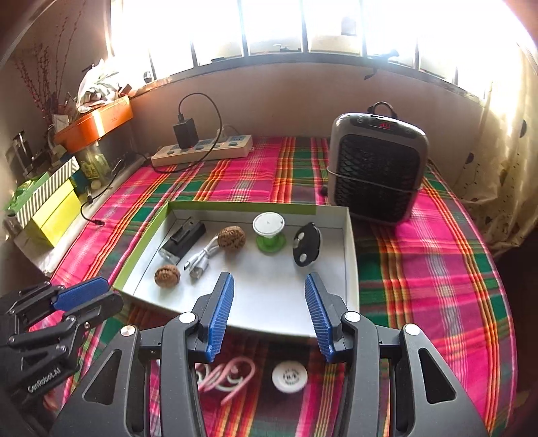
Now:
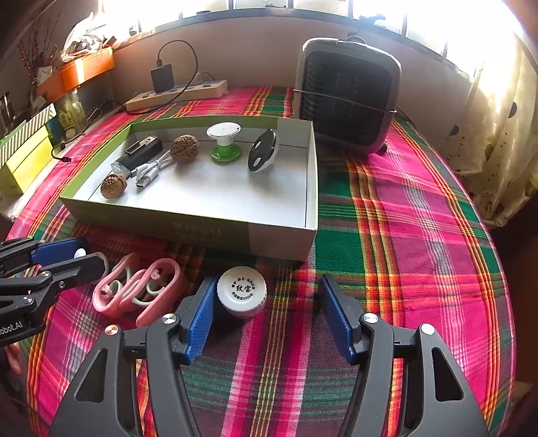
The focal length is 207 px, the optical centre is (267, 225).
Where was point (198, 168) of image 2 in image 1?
[246, 258]
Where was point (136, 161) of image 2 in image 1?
[183, 248]
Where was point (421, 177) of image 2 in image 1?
[441, 239]
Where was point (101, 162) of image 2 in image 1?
[146, 245]
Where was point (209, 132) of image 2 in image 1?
[255, 226]
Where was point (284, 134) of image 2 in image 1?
[321, 219]
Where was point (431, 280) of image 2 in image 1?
[442, 343]
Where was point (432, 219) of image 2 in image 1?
[449, 284]
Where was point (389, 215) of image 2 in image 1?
[412, 293]
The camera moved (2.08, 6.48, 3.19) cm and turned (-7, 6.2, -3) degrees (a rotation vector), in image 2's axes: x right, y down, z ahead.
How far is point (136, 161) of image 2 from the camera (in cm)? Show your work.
Match in image 1: (183, 248)
Lens distortion: too large to triangulate
Depth ≈ 18.9 cm
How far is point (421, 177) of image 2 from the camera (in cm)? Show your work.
Match in image 1: (441, 239)
Lens distortion: too large to triangulate
Depth ≈ 20.7 cm
